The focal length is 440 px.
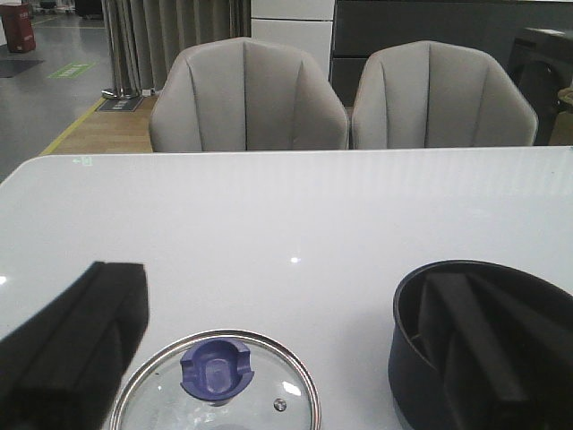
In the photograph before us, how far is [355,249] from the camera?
0.60 meters

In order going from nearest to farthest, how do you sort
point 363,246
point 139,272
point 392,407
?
point 139,272 < point 392,407 < point 363,246

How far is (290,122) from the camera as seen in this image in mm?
1139

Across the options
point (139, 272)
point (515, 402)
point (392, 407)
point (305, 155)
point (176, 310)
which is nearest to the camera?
point (515, 402)

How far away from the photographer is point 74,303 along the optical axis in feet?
0.27

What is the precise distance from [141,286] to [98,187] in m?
0.71

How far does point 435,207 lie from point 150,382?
50.0 centimetres

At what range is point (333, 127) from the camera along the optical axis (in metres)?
1.09

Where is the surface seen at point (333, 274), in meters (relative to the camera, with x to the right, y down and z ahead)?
(0.058, 0.099, 0.549)

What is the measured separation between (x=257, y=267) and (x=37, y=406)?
49.7cm

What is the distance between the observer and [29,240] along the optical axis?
600 mm

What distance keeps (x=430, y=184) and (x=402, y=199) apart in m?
0.08

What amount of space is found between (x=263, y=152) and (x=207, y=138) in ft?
0.91

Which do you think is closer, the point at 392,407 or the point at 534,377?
the point at 534,377

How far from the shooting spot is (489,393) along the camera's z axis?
0.241 feet

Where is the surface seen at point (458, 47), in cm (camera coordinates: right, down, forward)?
(47.0, -40.3, 121.2)

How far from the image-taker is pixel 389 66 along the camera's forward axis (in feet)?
3.83

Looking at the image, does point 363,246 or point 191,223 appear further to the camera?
point 191,223

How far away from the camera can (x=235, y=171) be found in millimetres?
818

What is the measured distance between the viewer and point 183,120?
3.471 feet

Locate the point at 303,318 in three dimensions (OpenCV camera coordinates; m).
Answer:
(0.018, 0.134, 0.478)

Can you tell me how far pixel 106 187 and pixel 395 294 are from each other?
0.55 meters

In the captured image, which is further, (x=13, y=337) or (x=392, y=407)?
(x=392, y=407)
